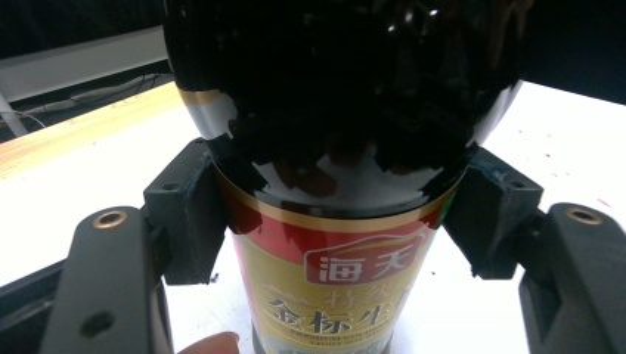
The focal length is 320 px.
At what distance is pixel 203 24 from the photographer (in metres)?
0.052

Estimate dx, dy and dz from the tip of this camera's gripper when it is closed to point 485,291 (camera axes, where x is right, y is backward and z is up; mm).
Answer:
(102, -91, -76)

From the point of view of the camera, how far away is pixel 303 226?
73 mm

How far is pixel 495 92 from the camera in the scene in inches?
2.29

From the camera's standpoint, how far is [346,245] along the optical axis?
0.248 ft

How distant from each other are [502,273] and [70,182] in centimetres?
31.9

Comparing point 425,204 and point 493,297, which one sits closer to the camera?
point 425,204

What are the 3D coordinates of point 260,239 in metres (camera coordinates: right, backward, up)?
(-0.014, -0.082, -0.016)

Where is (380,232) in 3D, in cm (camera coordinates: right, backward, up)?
(1.5, -7.4, -1.3)

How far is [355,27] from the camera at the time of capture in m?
0.047

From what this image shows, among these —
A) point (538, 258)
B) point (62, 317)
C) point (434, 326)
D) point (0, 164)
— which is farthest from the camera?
point (0, 164)

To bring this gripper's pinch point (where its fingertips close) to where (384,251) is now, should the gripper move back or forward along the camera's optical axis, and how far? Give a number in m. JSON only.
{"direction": "back", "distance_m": 0.029}

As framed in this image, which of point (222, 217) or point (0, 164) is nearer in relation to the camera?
point (222, 217)

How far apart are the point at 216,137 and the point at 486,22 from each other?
2.12 inches

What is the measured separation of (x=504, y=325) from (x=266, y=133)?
194 millimetres

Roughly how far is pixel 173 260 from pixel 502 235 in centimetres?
8.3

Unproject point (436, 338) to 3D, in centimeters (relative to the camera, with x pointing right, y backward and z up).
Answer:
(7.0, -18.2, -9.2)

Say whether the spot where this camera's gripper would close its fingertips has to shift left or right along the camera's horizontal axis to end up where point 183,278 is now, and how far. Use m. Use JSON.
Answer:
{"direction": "left", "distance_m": 0.039}

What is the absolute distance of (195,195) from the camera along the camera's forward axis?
80mm

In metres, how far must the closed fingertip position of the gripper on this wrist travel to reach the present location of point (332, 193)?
0.042

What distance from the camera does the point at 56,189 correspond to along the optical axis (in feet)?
0.844

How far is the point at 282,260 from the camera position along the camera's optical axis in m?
0.083

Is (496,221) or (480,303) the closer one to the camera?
(496,221)

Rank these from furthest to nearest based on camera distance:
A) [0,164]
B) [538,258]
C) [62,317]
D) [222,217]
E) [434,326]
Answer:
[0,164]
[434,326]
[222,217]
[538,258]
[62,317]

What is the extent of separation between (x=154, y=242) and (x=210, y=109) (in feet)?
0.112

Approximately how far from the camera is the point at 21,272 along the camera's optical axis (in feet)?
0.611
